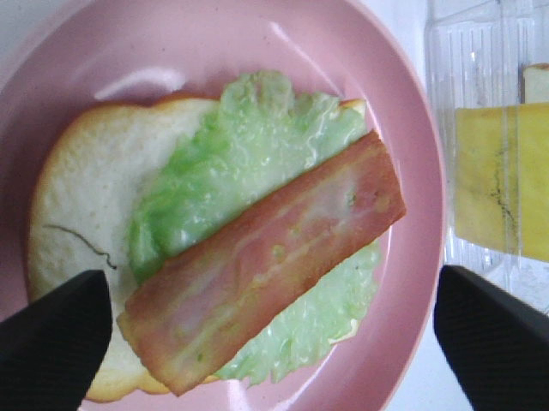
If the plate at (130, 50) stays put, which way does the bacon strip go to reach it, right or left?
Left
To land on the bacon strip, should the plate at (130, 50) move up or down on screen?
Down
